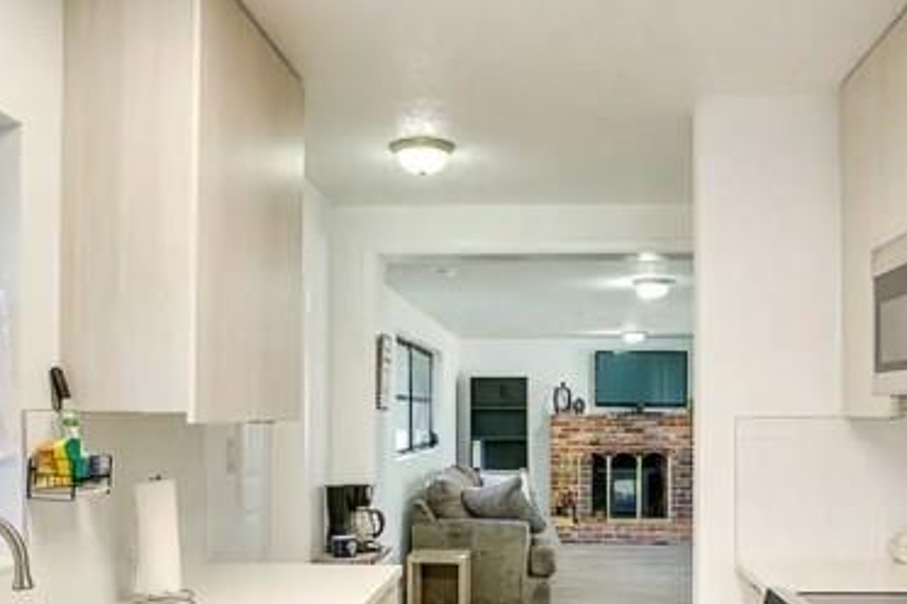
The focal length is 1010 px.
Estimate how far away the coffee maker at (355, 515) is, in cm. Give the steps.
Edges: (347, 483), (347, 556)
Actual span ~ 33.5 cm
Apparent span = 556 - 483 = 73 px
Distance from the camera = focal length * actual span / apparent span = 1010 * 33.5 / 73 = 463.5 cm
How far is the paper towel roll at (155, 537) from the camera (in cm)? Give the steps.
Edges: (158, 478), (158, 597)
Actual span ~ 26.5 cm
Apparent span = 597 - 478 = 119 px
Distance from the camera = focal length * actual span / apparent span = 1010 * 26.5 / 119 = 224.9 cm
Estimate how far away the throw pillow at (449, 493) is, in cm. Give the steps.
Edges: (449, 468), (449, 519)
Actual span ~ 34.4 cm
Apparent span = 519 - 468 = 51 px
Distance from the camera = focal length * actual span / apparent span = 1010 * 34.4 / 51 = 681.3 cm
